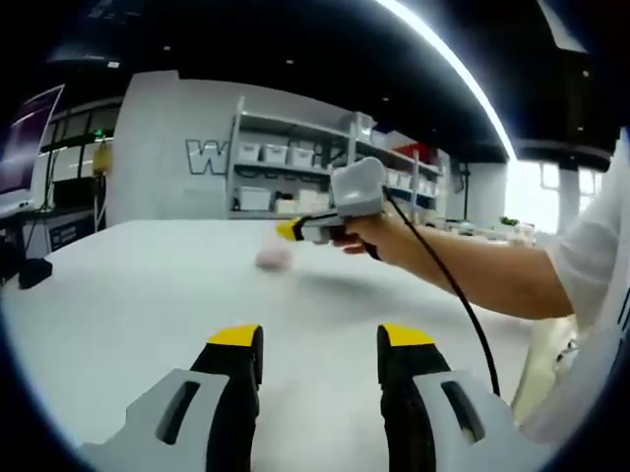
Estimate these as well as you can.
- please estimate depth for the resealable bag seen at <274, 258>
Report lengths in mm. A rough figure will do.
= 367
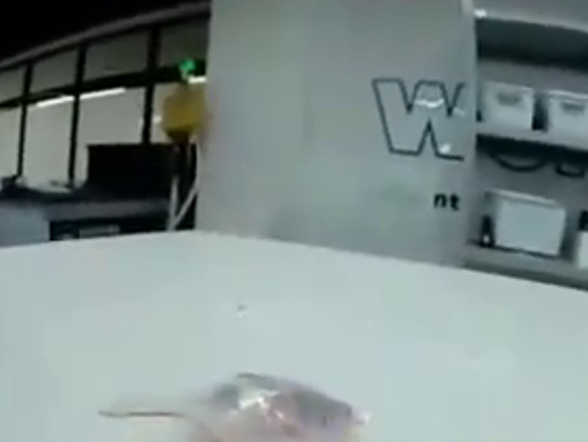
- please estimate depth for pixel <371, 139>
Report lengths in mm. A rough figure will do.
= 2681
